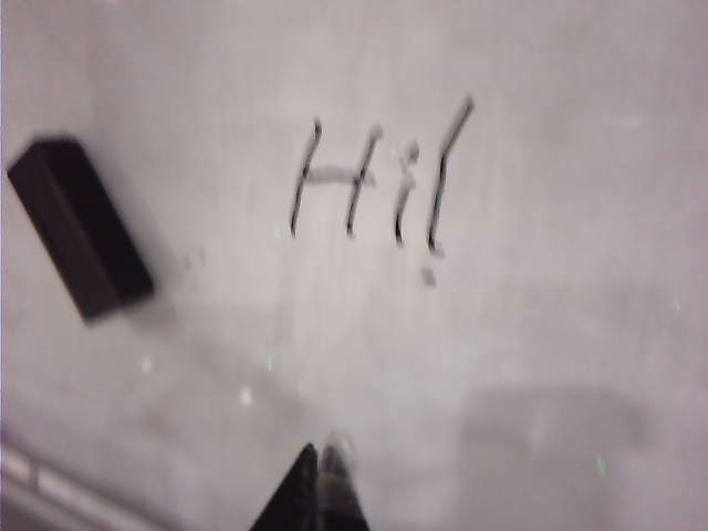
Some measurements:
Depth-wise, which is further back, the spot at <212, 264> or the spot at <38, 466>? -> The spot at <38, 466>.
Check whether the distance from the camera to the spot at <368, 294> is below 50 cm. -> Yep.
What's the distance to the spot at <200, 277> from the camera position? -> 32.5 cm.
